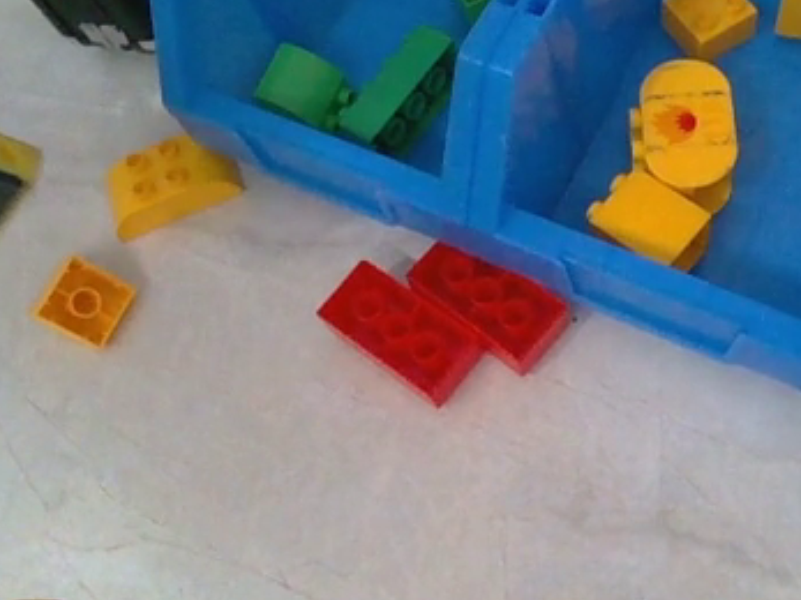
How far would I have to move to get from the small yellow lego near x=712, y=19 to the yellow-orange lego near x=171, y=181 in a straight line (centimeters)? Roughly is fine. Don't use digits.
Twenty-six centimetres.

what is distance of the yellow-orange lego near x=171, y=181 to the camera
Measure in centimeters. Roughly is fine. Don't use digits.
Forty-two centimetres.

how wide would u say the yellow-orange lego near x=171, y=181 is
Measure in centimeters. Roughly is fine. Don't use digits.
Four centimetres.

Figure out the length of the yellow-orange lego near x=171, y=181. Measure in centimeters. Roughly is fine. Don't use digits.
Six centimetres.

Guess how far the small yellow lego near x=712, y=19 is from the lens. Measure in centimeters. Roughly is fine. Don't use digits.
Forty-one centimetres.

